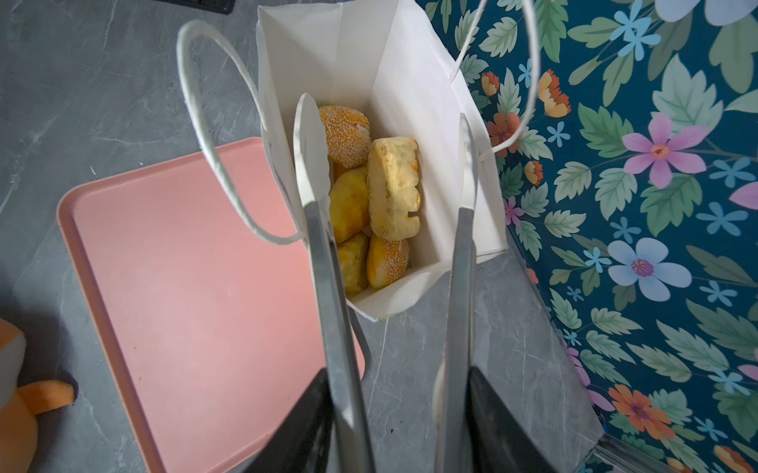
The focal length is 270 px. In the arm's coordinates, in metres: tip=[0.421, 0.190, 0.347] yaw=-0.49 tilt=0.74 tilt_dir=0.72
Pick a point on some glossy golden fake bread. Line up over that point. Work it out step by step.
Glossy golden fake bread: pixel (349, 206)
Where the gripper would land: (327, 311)
Gap right in the picture ≈ 0.012 m
Gap up in the picture ≈ 0.121 m
Picture right, in the arm's axes = (cos(yaw), sin(yaw)) = (cos(-0.49), sin(-0.49)) = (0.882, -0.471)
Picture up, in the arm's axes = (-sin(yaw), cos(yaw)) = (0.471, 0.882)
Move = gap right × picture right + gap up × picture up = 0.012 × (0.882, -0.471) + 0.121 × (0.471, 0.882) = (0.068, 0.101) m
New position = tip + move = (0.421, 0.190) + (0.068, 0.101) = (0.489, 0.291) m
Length of the move = √(0.068² + 0.101²) = 0.122 m
Already lined up (within 0.02 m)? 0.122 ≥ 0.02, so no
